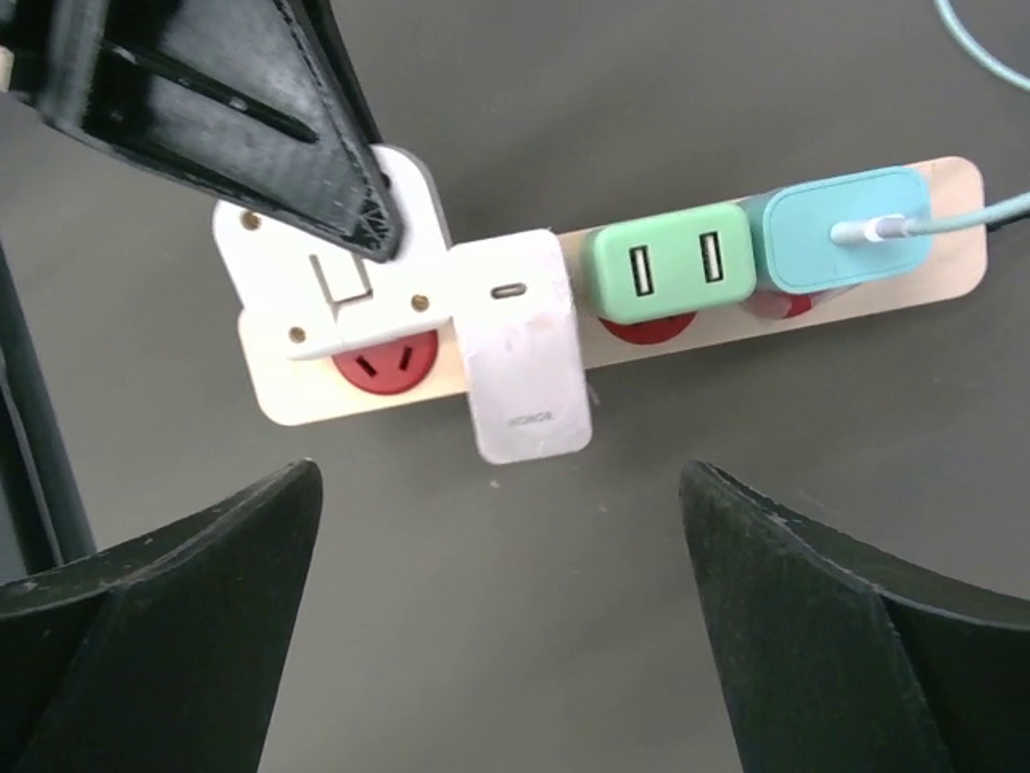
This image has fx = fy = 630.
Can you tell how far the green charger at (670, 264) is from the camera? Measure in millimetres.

162 millimetres.

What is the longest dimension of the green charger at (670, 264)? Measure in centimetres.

4.3 centimetres.

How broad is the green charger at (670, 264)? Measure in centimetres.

2.5 centimetres.

